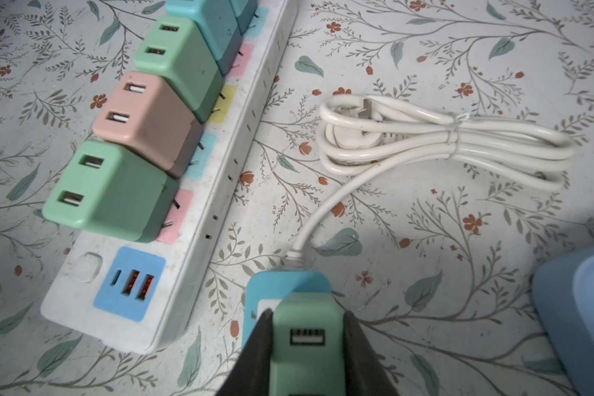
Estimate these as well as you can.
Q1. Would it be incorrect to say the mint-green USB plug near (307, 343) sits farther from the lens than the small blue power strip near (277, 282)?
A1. yes

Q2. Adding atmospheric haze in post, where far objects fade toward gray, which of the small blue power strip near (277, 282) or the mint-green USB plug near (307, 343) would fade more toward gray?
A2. the small blue power strip

